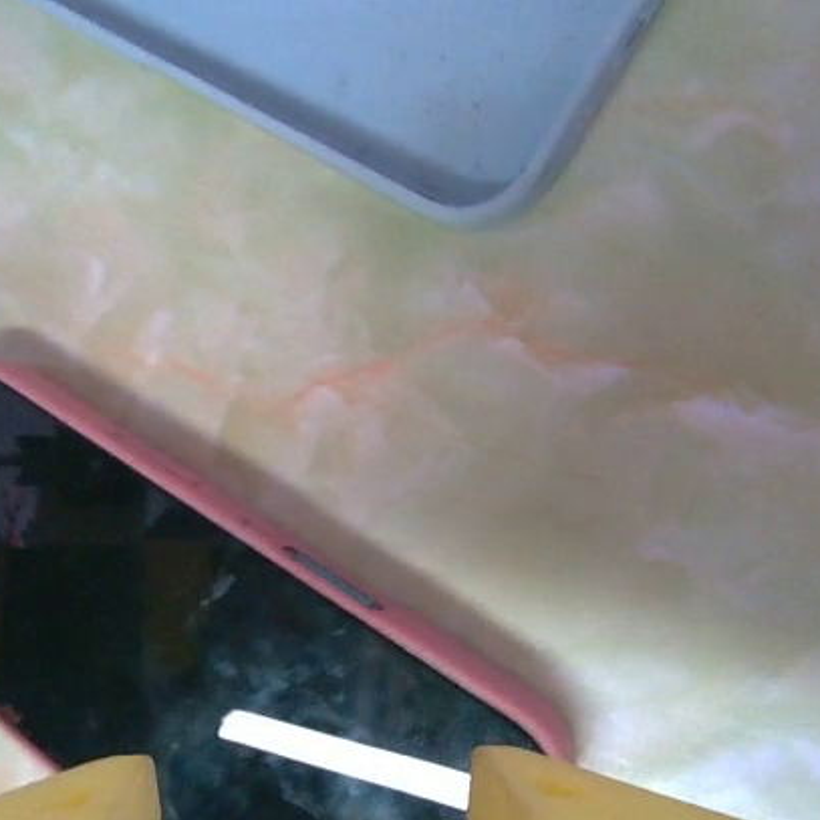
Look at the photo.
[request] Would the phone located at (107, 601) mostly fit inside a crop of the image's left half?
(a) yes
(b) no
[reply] a
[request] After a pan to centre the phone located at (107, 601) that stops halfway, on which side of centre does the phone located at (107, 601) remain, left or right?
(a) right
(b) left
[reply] b
